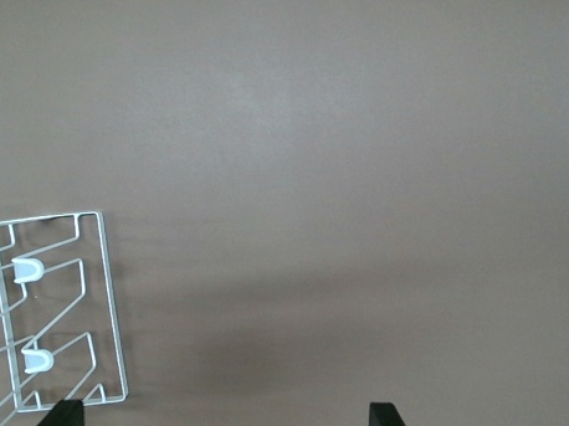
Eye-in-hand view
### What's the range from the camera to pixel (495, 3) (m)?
roughly 0.54 m

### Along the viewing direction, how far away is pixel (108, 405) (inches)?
roughly 22 in

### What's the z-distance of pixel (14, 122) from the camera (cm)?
roughly 52 cm

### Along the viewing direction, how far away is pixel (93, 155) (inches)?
roughly 21 in

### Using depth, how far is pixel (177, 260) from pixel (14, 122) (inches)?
roughly 9 in

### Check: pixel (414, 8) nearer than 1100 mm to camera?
yep

